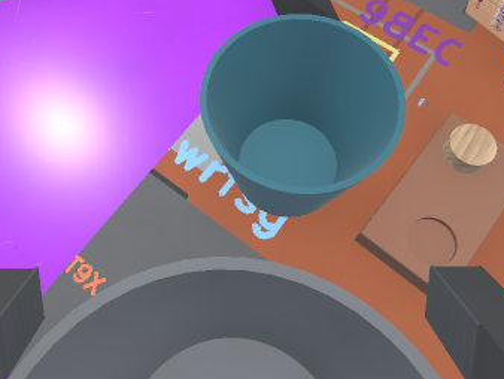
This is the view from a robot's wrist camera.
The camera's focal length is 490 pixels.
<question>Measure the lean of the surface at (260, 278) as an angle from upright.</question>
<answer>8°</answer>
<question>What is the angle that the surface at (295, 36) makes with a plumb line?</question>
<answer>10°</answer>
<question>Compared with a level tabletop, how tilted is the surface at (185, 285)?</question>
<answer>83°</answer>
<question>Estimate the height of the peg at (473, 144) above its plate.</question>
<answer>1.2 cm</answer>
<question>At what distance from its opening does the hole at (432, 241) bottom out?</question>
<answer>0.4 cm</answer>
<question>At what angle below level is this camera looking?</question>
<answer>71°</answer>
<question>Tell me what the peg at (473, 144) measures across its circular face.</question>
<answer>2.4 cm</answer>
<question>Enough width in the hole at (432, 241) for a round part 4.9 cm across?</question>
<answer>no</answer>
